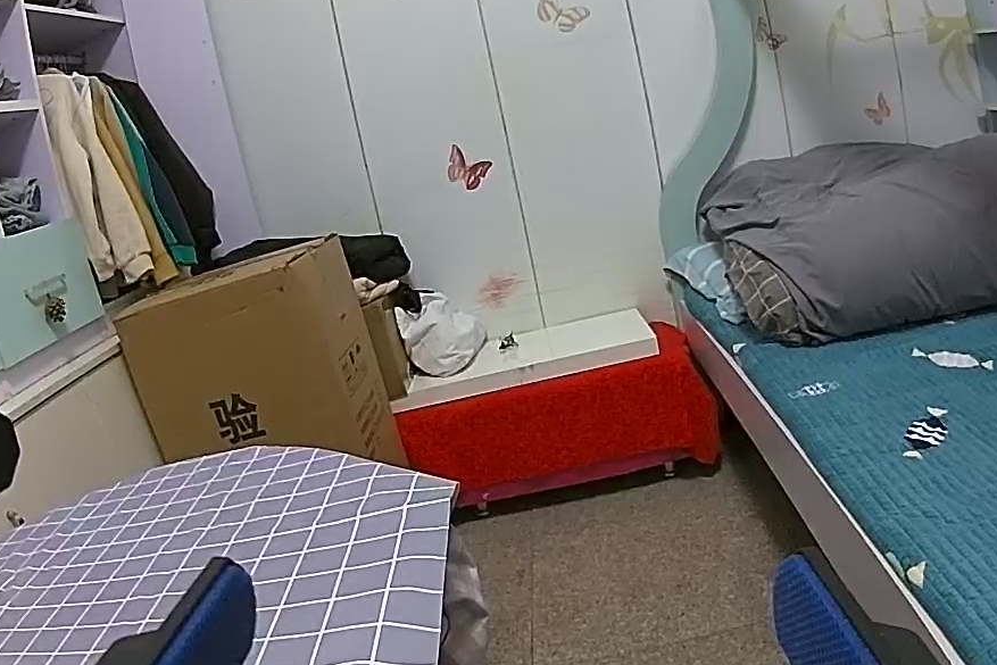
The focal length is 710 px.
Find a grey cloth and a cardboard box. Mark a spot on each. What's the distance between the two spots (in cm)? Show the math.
Grey cloth: at (874, 238), depth ≈ 128.1 cm
Cardboard box: at (382, 319), depth ≈ 174.6 cm
Gap across the image ≈ 107.4 cm
Depth gap = 174.6 - 128.1 = 46.5 cm
Straight-line distance = √(gap across the image² + depth gap²) = √(107.4² + 46.5²) = 117.0 cm
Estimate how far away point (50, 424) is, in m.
1.076
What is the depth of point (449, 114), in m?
1.848
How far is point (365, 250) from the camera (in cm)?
180.2
